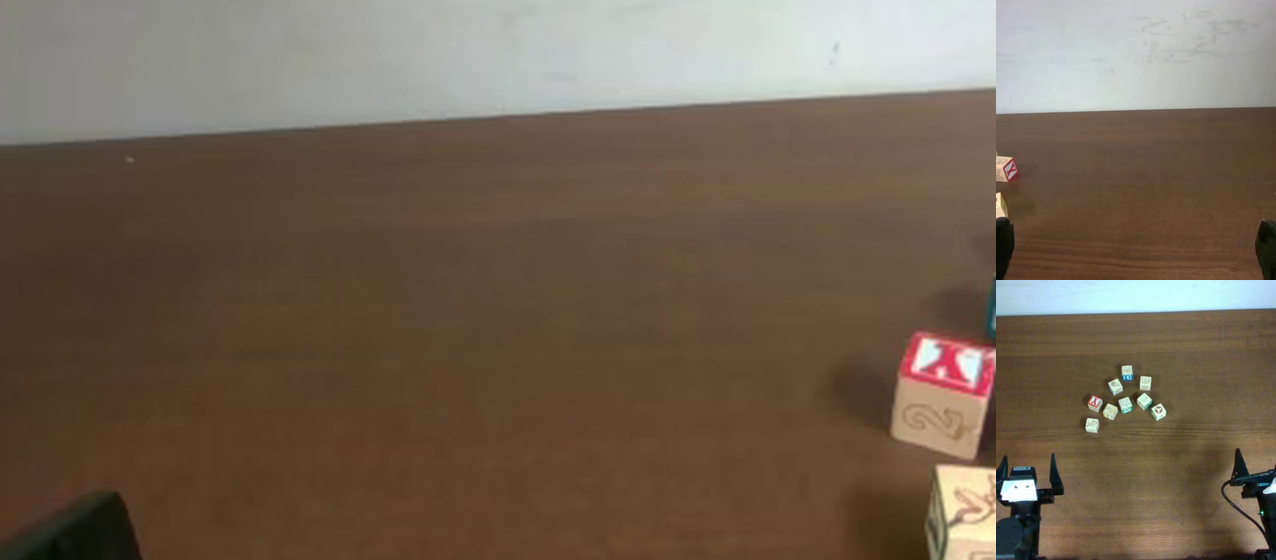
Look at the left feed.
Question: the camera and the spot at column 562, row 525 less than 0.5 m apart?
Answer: Yes

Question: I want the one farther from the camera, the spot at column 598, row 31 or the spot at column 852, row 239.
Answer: I'd go with the spot at column 598, row 31.

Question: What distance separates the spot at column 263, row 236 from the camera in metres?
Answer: Depth: 0.53 m.

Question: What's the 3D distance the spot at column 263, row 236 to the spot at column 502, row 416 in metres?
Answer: Around 0.22 m, point to point.

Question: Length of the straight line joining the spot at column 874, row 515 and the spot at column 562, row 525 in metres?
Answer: 0.11 m

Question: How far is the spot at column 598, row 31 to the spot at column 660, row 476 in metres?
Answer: I'd say 0.36 m.

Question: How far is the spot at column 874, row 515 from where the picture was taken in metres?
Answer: About 0.30 m from the camera.

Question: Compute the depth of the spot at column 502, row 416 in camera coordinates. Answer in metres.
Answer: It's 0.37 m away.

